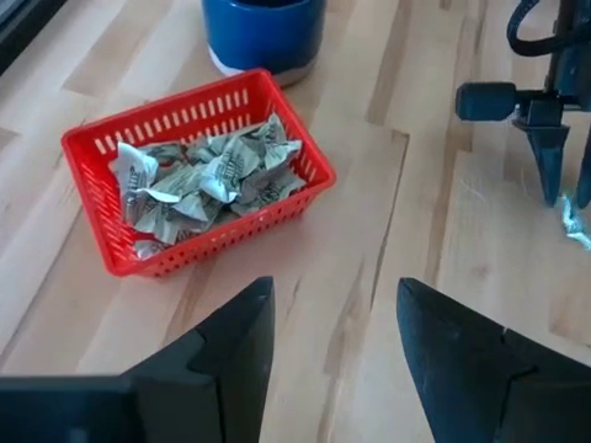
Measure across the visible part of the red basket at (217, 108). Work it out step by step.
True size ≈ 15.1 cm
Edge pixels: (86, 213), (306, 131)
Size in pixels = √((306 - 86)² + (213 - 131)²) = 235 px
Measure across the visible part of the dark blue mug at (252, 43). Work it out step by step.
True size ≈ 9.7 cm
Edge pixels: (208, 43), (320, 43)
Size in pixels = 320 - 208 = 112 px
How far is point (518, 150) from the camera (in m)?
0.36
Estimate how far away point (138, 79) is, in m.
0.36
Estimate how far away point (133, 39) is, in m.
0.38
